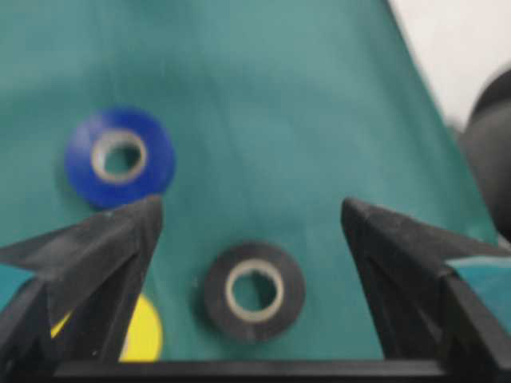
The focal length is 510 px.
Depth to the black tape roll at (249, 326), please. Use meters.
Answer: 0.329 meters
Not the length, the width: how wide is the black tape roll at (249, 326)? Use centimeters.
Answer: 6.6 centimeters
